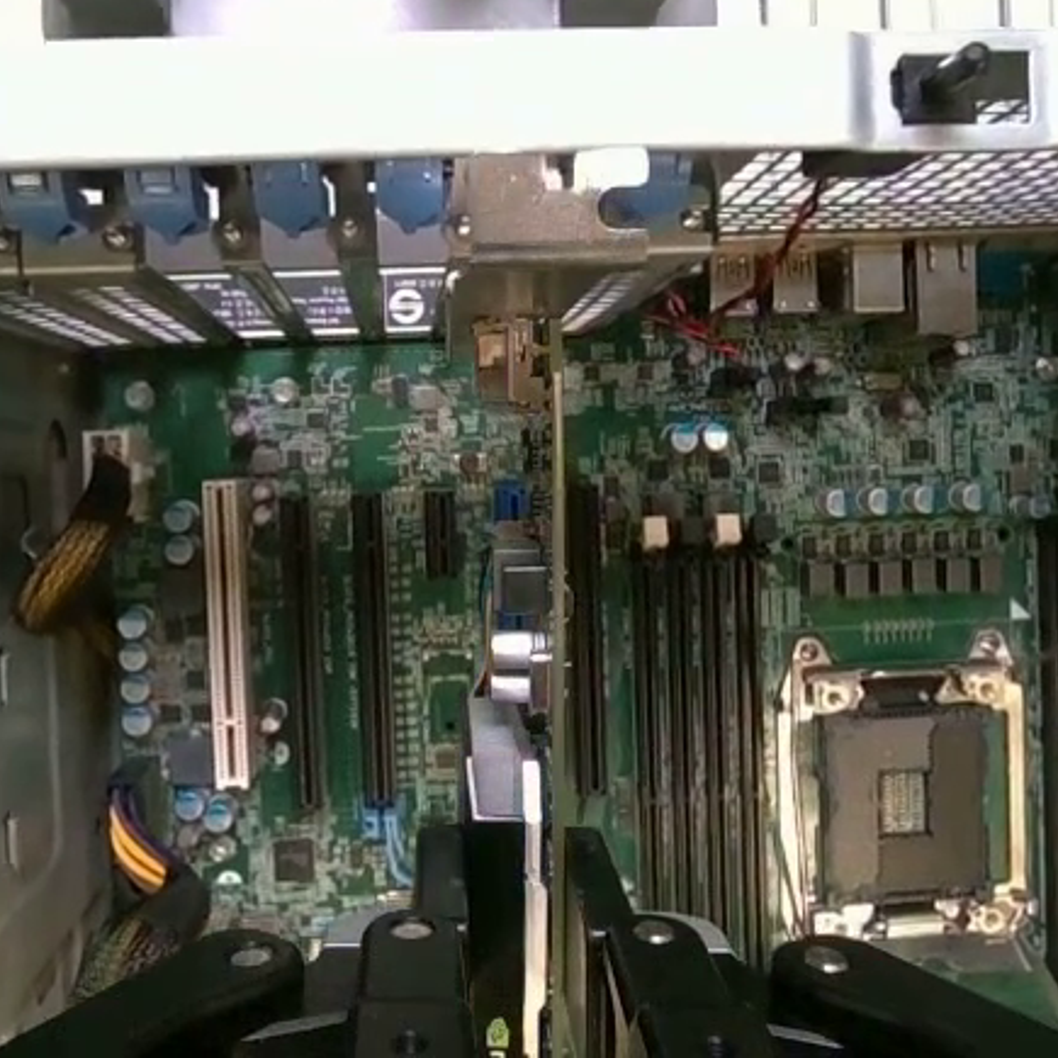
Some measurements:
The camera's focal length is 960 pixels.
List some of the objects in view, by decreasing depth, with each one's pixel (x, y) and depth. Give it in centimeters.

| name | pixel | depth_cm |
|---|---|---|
| black memory slot | [718, 903] | 28.2 |
| black memory slot | [747, 645] | 28.1 |
| black memory slot | [684, 745] | 28.1 |
| black memory slot | [648, 679] | 28.0 |
| black memory slot | [587, 682] | 27.6 |
| black memory slot | [441, 519] | 27.3 |
| black memory slot | [297, 555] | 27.2 |
| black memory slot | [370, 555] | 27.1 |
| white PCI slot | [224, 502] | 26.6 |
| blue plastic latch | [665, 193] | 16.0 |
| blue plastic latch | [412, 193] | 15.8 |
| blue plastic latch | [293, 198] | 15.7 |
| blue plastic latch | [171, 203] | 15.6 |

